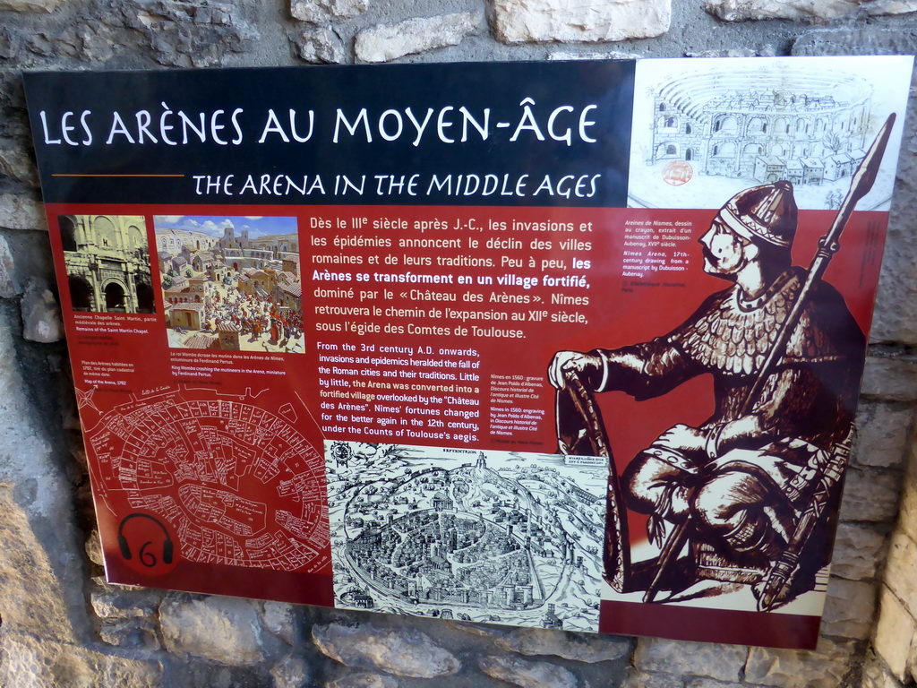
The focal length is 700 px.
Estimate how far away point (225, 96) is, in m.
0.68
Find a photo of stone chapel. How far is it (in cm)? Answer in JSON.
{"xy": [107, 263], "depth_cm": 73.8}
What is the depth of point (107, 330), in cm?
75.9
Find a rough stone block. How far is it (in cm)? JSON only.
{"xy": [385, 649], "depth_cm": 81.1}
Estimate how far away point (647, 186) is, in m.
0.65
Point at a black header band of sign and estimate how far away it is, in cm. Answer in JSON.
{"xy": [337, 134], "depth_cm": 67.6}
